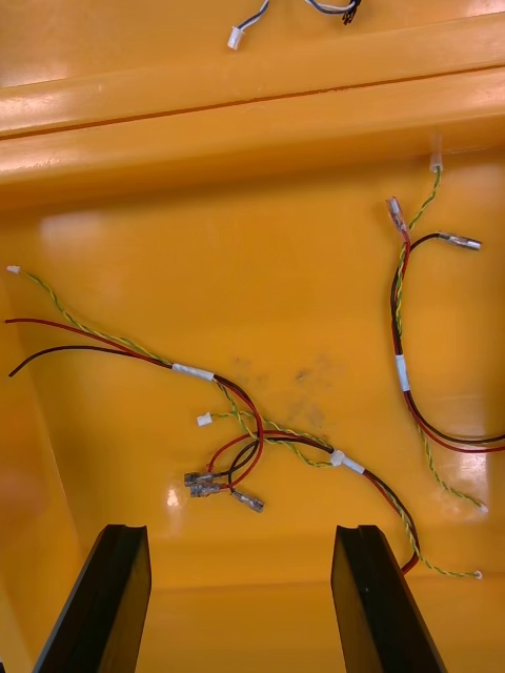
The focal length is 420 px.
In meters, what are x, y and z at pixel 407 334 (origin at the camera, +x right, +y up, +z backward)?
(0.091, 0.001, -0.229)

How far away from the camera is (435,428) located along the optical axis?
0.802ft

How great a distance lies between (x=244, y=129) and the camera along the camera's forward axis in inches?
5.72

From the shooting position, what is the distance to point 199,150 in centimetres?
14.9

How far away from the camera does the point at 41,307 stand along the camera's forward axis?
0.765ft

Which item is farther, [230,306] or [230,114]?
[230,306]

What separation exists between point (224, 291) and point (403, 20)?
151 mm

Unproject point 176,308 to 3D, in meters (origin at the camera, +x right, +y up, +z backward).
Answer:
(-0.037, 0.015, -0.230)

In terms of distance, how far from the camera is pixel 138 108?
0.14 meters

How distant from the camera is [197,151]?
149mm

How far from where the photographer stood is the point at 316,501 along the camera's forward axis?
0.859ft

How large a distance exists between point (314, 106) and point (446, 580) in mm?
297

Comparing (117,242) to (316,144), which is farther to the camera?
(117,242)

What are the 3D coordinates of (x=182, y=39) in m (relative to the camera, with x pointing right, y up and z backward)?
(-0.029, 0.139, -0.193)

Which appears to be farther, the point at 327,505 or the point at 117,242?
the point at 327,505

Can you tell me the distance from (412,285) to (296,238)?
6.8cm

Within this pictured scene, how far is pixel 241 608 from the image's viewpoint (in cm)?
27.3

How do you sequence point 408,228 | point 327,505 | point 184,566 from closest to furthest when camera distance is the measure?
point 408,228
point 327,505
point 184,566

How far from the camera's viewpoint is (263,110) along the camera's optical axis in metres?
0.14

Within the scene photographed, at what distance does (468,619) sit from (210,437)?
19.7cm

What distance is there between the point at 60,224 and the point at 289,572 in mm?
262

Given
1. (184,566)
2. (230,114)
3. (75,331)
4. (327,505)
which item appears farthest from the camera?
(184,566)

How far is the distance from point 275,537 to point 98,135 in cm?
25.0
